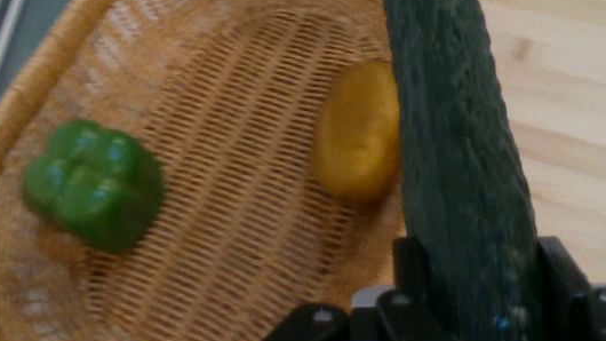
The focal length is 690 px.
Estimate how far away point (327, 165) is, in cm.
39.2
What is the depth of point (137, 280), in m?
0.43
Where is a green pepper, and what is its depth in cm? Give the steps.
Pixel: (94, 184)
Edge pixels: (68, 230), (126, 134)
Span in the image = √((126 - 68)² + (230 - 134)²) = 112 px
Real span ≈ 6.0 cm
Depth = focal length · real span / span in the image = 690 · 6.0 / 112 = 37.0 cm
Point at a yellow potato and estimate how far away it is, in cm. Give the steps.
Pixel: (358, 127)
Edge pixels: (356, 64), (356, 201)
Span in the image = 201 - 64 = 137 px
Real span ≈ 8.4 cm
Depth = focal length · real span / span in the image = 690 · 8.4 / 137 = 42.3 cm
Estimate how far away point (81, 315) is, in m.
0.42
